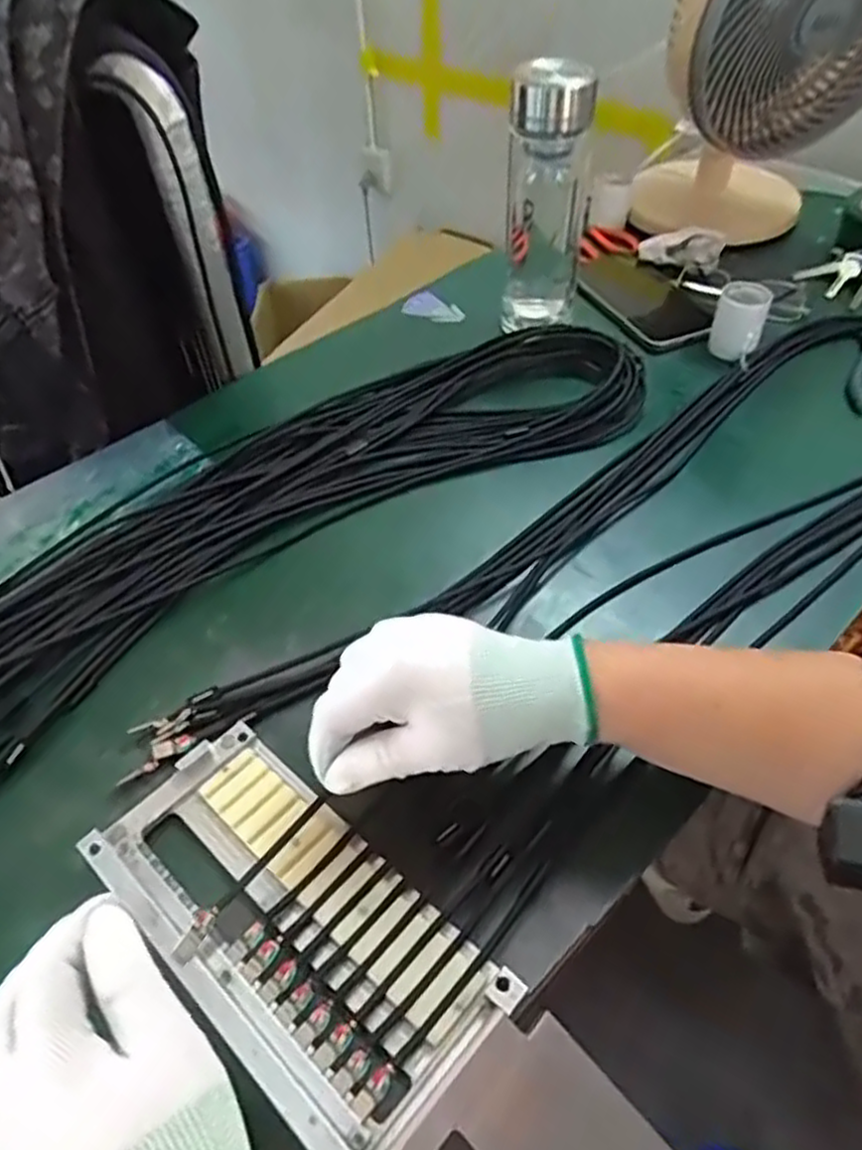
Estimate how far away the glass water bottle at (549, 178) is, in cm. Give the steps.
Edge pixels: (556, 58), (526, 329)
Physical size ≈ 22.9 cm
Size in pixels = √((556 − 526)² + (329 − 58)²) = 273 px
Focal length ≈ 740 px
Depth = focal length × physical size ÷ size in pixels = 740 × 22.9 ÷ 273 = 62.1 cm
